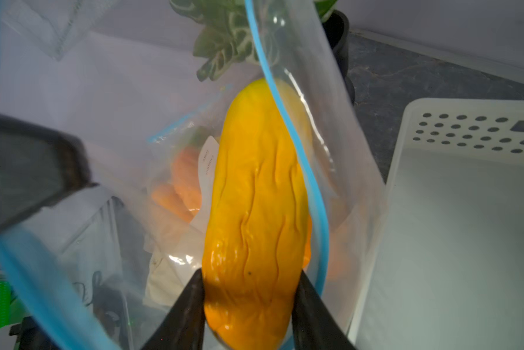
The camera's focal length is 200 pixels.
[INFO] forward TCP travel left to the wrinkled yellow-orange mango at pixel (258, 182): 1.3 centimeters.
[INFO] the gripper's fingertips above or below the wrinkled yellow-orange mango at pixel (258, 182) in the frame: Below.
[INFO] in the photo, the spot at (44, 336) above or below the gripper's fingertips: Below.
